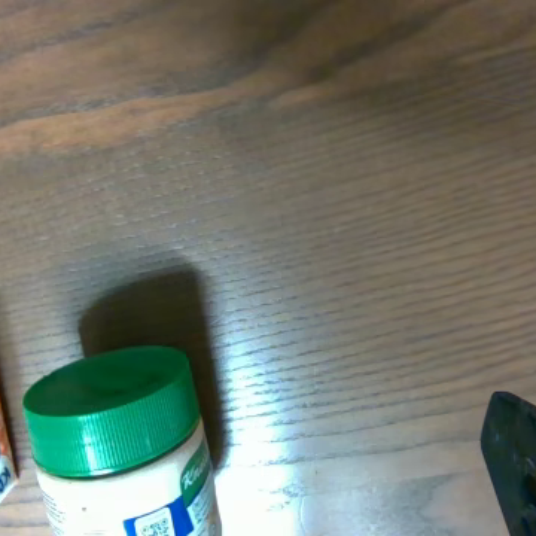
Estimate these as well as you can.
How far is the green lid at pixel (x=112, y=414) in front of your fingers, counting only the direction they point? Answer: 54 millimeters
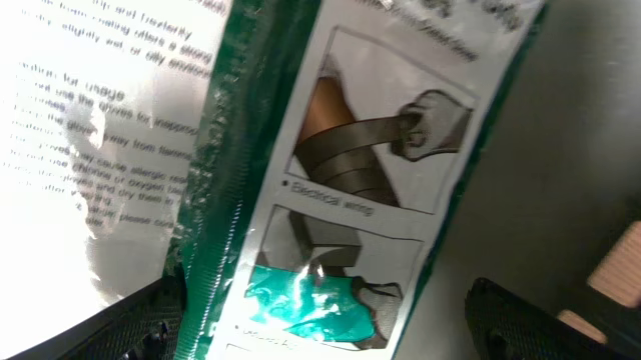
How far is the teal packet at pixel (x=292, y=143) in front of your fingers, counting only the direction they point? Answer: 14 millimeters
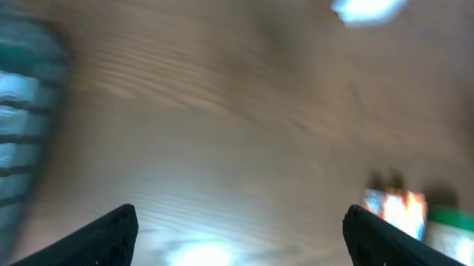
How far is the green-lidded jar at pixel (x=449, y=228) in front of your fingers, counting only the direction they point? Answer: 188 millimeters
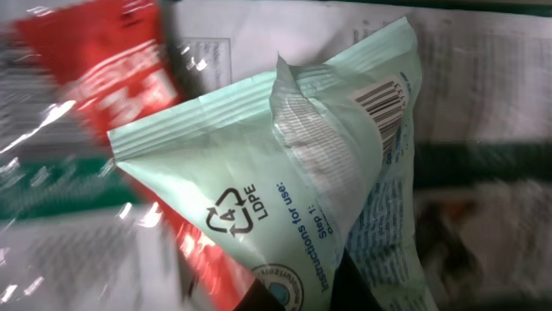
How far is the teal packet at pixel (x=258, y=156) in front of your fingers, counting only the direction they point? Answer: 7 millimeters
